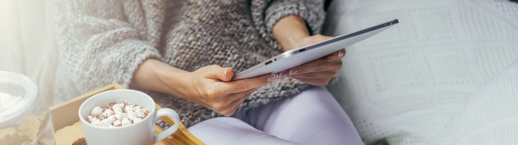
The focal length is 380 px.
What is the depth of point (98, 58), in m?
0.663
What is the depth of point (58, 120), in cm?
54.2
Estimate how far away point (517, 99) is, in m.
0.633
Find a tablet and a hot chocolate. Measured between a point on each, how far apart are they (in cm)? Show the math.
Tablet: at (311, 52), depth ≈ 49.0 cm
Hot chocolate: at (117, 114), depth ≈ 46.1 cm
Difference across the image ≈ 25.4 cm
Depth difference = 49.0 − 46.1 = 2.9 cm
Straight-line distance = √(difference across the image² + depth difference²) = √(25.4² + 2.9²) = 25.6 cm
